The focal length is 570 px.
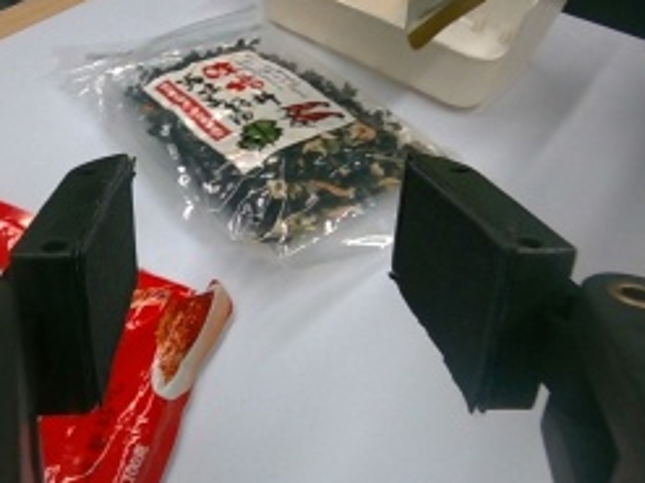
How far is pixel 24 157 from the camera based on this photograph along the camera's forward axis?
35.1 cm

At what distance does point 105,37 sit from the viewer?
0.46m

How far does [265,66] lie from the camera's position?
0.42 meters

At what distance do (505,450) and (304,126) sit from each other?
21.7 cm

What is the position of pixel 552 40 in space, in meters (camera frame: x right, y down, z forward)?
(0.207, -0.186, 0.553)

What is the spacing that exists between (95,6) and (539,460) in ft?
1.60

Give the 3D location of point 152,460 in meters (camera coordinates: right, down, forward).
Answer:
(-0.073, 0.094, 0.235)

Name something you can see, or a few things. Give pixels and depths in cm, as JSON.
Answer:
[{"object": "white box", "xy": [372, 30], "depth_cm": 44.4}]

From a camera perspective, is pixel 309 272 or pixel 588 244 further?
pixel 588 244

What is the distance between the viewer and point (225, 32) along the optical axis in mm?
462

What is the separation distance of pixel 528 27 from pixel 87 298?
429 millimetres

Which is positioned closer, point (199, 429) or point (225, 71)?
point (199, 429)

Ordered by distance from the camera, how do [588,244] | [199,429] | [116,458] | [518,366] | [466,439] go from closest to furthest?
1. [518,366]
2. [116,458]
3. [199,429]
4. [466,439]
5. [588,244]

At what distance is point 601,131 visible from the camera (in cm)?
46.9

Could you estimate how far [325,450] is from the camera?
0.27 metres

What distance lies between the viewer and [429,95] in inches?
18.02

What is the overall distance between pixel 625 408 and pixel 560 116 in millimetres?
452

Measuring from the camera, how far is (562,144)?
45.0 centimetres
